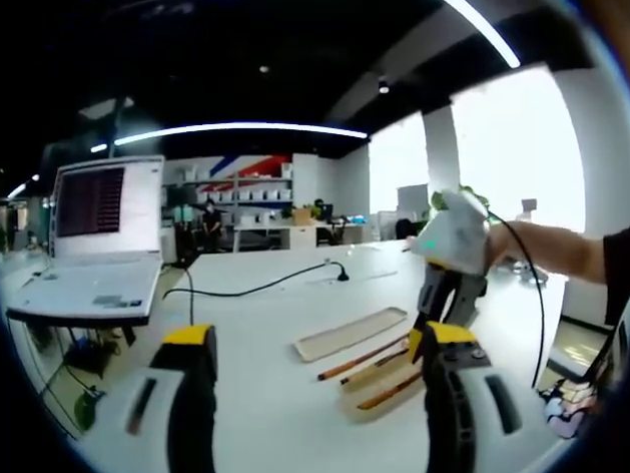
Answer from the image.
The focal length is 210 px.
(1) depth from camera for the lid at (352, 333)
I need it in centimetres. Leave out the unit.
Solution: 34.3
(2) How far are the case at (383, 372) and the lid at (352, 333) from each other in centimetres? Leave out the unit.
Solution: 11.5
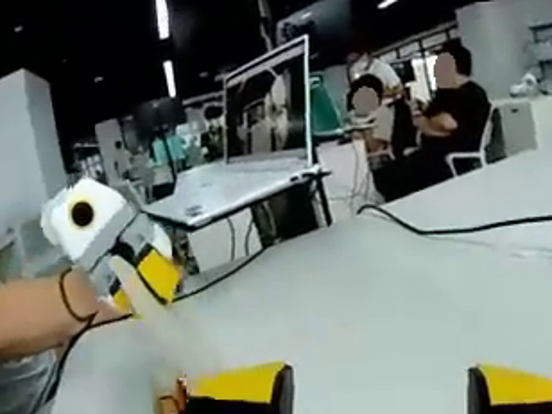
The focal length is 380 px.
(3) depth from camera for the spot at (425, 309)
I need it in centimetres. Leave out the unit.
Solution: 34.6
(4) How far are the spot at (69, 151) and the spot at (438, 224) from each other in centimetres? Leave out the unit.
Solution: 496.0
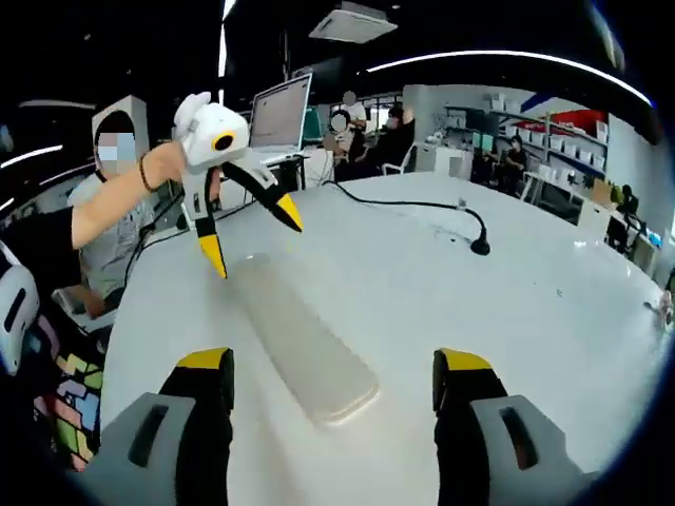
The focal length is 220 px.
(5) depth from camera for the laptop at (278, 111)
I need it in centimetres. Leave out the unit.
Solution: 60.1
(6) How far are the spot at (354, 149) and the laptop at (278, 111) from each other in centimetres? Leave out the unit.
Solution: 217.3
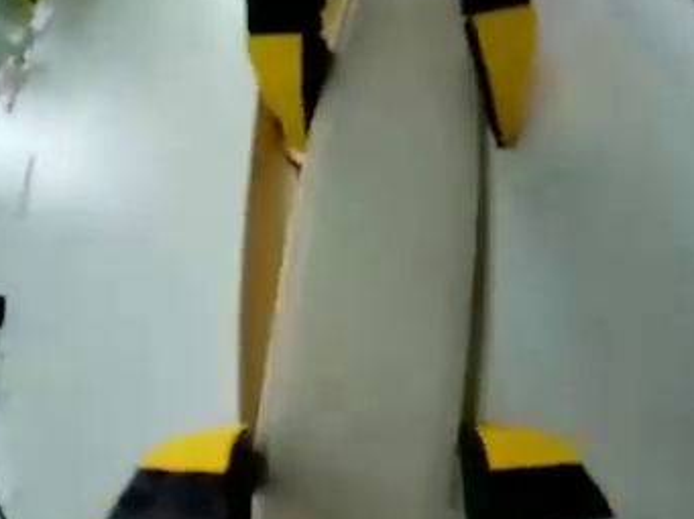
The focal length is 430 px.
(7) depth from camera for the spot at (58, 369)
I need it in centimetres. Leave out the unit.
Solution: 25.2
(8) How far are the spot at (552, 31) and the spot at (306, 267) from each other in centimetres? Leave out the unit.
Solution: 13.6
